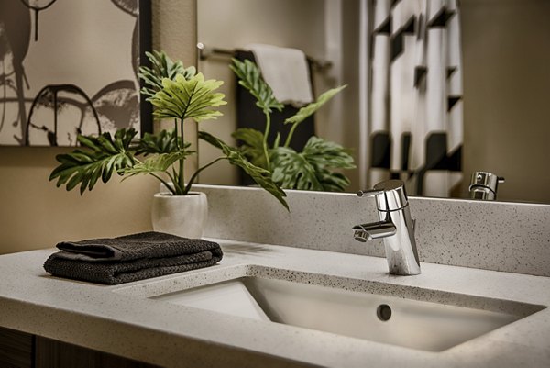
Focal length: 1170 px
bigger (the folded dark towel at (130, 257) or the bathroom sink): the bathroom sink
distance the chrome faucet at (392, 227) to the white planter pot at (180, 214): 43 centimeters
the chrome faucet at (392, 227) real-world length: 14 centimeters
the white planter pot or the chrome faucet at (392, 227) farther away: the white planter pot
true length of the white planter pot: 10 centimeters
distance camera to the bathroom sink: 174 centimeters
